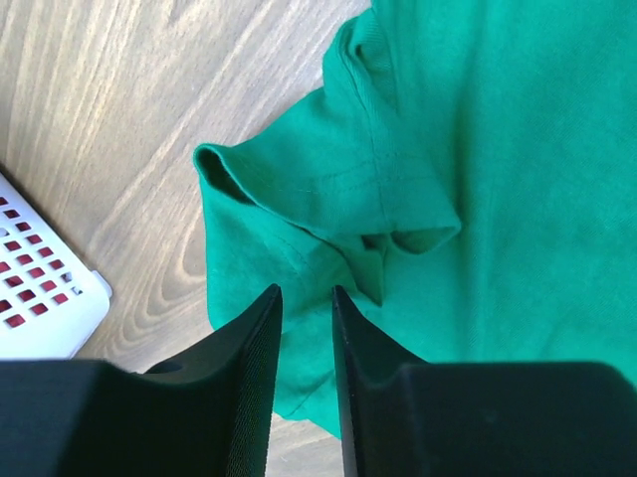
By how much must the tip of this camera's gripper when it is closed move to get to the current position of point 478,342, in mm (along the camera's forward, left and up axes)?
(8, -70, -22)

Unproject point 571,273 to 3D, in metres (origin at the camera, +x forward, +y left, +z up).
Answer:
(0.131, -0.085, -0.010)

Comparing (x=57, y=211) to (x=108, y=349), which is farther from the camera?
(x=108, y=349)

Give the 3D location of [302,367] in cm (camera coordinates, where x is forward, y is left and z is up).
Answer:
(20.4, 1.0, -6.5)

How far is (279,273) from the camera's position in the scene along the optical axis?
160mm

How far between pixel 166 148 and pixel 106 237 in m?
0.093

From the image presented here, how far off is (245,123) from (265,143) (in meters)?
0.036

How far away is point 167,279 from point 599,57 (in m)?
0.228

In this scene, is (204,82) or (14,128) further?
(14,128)

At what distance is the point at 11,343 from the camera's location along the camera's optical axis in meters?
0.199

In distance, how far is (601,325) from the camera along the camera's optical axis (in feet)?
0.442

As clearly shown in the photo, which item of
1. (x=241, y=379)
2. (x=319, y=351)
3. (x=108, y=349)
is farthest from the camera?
(x=108, y=349)

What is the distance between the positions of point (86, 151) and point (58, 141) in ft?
0.078

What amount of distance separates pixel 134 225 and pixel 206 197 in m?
0.104

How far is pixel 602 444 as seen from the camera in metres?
0.029

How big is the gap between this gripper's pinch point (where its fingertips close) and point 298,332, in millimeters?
46

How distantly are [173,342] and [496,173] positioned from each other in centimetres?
23.1

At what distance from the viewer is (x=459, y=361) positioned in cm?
16.9

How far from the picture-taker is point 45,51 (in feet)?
0.650

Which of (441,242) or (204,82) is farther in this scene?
(204,82)

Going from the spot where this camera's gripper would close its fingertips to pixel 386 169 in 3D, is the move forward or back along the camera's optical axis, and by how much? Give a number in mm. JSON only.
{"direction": "back", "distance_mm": 33}

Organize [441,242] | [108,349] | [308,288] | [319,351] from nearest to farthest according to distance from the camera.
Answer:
[441,242], [308,288], [319,351], [108,349]

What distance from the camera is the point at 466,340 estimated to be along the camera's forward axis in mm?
160

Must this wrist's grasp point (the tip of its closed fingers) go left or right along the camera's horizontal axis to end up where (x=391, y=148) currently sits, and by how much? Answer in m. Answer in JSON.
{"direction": "right", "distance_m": 0.027}

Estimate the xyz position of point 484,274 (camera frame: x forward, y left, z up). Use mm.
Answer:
(144, -60, -12)

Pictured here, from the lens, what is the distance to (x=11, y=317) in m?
0.207

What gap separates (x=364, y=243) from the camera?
0.144m
